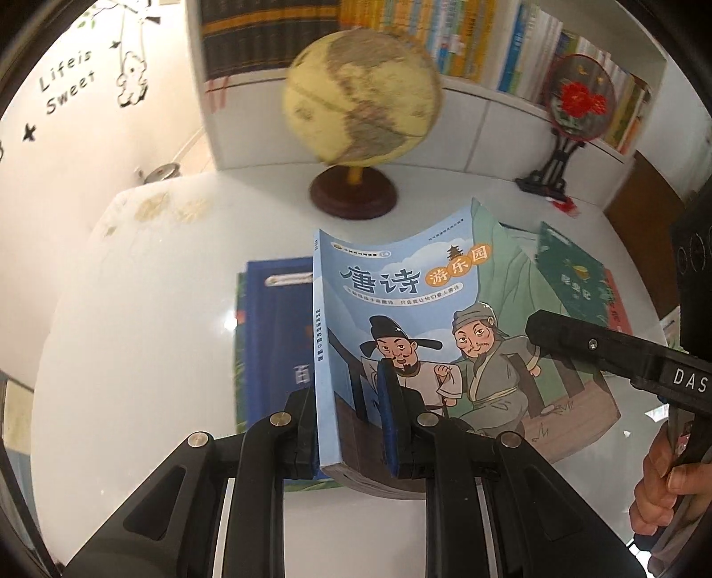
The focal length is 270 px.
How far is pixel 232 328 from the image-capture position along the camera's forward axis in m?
0.28

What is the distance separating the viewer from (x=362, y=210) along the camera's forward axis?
0.38m

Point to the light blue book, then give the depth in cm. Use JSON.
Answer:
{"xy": [414, 311], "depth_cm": 17.0}

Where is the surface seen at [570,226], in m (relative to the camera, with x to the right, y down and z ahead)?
(0.467, -0.150, 0.443)

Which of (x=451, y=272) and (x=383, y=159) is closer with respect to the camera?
(x=451, y=272)

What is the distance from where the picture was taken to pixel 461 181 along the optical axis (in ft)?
1.54

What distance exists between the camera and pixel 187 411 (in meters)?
0.22

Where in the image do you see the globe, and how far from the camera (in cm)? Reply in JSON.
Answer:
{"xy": [363, 94], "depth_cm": 20.1}

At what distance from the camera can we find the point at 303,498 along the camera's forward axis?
190mm

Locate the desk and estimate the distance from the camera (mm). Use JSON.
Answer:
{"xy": [134, 334], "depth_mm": 256}

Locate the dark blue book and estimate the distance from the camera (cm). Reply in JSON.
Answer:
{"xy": [276, 338], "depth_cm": 24.5}

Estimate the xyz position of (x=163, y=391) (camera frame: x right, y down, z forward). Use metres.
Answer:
(-0.202, 0.100, 0.226)

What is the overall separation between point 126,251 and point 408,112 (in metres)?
0.45

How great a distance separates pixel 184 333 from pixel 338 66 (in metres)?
0.32

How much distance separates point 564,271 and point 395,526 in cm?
41.5

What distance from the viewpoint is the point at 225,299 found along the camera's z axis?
0.969 feet

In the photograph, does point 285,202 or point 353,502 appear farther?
point 285,202

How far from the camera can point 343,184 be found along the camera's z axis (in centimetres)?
39.3

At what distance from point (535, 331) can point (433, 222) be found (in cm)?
30.3

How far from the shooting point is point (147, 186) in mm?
429

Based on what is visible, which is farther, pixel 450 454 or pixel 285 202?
pixel 285 202

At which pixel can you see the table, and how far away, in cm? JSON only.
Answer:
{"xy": [134, 356], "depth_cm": 24.1}
